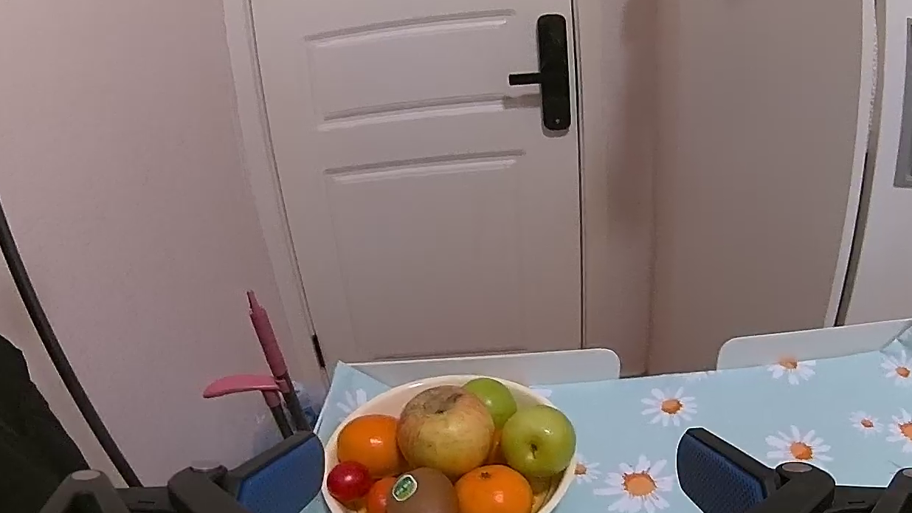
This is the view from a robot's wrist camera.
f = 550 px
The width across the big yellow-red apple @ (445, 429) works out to 70 millimetres.
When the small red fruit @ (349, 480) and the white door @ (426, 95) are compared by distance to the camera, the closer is the small red fruit.
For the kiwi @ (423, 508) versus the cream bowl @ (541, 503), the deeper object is the cream bowl.
